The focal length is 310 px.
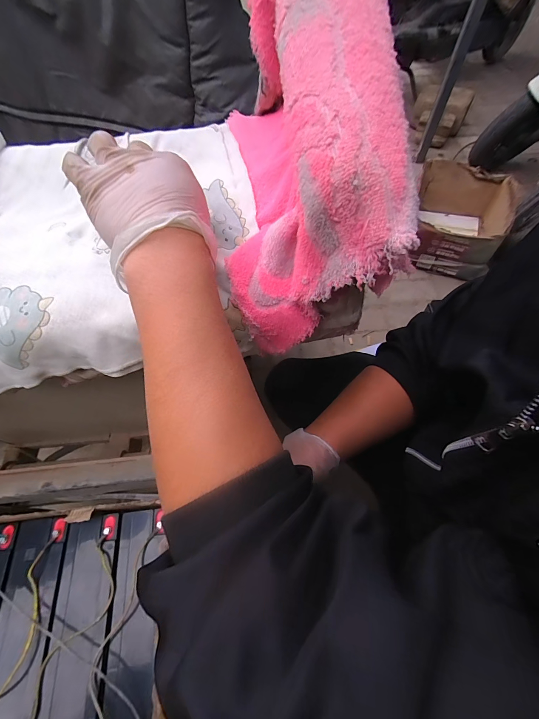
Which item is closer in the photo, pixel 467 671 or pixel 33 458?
pixel 467 671

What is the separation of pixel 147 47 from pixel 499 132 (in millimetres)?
1299

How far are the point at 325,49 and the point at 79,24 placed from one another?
0.57 meters

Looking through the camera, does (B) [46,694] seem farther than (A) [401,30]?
No

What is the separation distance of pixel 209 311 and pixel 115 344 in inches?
5.29

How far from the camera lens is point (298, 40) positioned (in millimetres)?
188

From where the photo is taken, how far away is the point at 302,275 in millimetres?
231

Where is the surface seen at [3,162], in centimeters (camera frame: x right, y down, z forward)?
(-34.0, -25.1, 39.1)

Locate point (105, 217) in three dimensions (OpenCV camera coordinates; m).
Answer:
(-0.115, -0.099, 0.214)

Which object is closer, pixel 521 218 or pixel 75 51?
pixel 75 51

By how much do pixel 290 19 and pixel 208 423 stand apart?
0.25 m

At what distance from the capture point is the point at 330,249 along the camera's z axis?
0.668 ft

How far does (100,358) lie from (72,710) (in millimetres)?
439

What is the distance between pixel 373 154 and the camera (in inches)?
6.66

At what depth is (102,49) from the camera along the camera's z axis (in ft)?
1.65

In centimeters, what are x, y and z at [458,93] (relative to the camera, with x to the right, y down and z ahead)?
(87.9, -123.3, 142.0)

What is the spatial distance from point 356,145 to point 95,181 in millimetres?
179

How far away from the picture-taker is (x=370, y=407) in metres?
0.34

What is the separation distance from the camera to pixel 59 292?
0.27m

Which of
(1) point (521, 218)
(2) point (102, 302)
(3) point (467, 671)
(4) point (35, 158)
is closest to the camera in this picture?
(3) point (467, 671)

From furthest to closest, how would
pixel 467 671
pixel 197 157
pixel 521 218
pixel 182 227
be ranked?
pixel 521 218, pixel 197 157, pixel 182 227, pixel 467 671

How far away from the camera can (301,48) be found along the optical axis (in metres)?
0.19

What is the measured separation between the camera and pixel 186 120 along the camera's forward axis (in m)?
0.55
